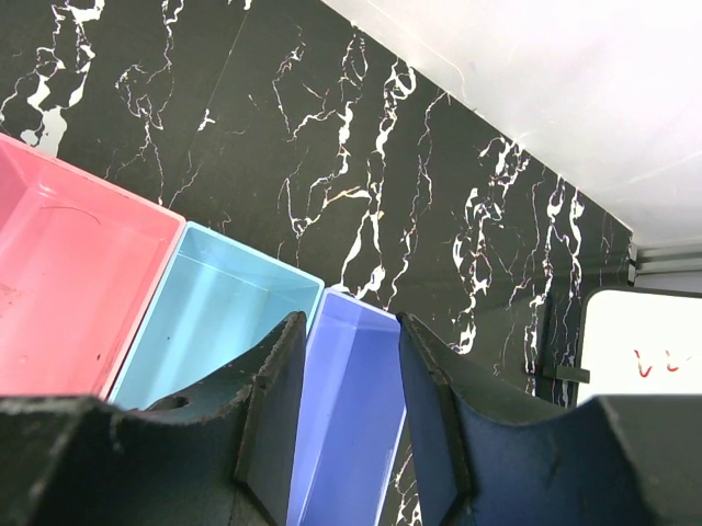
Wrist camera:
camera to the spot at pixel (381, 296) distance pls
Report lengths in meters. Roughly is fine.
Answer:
roughly 0.33 m
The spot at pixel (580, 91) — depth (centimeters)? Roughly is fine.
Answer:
roughly 34 cm
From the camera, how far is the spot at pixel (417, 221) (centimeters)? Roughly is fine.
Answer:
roughly 35 cm
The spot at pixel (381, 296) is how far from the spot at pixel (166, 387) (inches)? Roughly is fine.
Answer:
roughly 6 in
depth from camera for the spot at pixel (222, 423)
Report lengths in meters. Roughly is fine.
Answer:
roughly 0.06 m
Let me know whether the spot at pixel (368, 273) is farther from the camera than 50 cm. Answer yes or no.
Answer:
no
